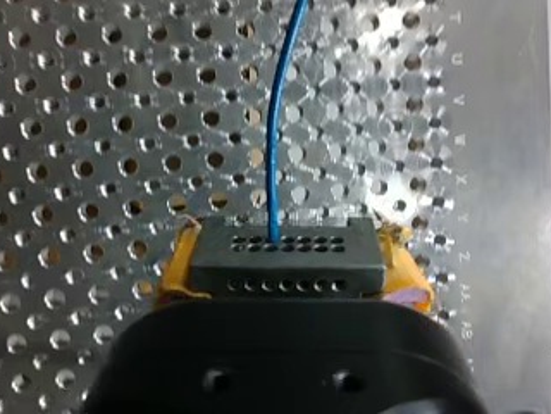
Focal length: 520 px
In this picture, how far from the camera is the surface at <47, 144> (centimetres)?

24.5 cm

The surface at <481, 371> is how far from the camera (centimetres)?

28.5 cm

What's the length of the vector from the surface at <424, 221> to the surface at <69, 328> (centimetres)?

19.0 cm

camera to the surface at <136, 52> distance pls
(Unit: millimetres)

245 mm

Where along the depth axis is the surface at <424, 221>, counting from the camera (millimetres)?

274 mm

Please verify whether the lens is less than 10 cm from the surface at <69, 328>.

no

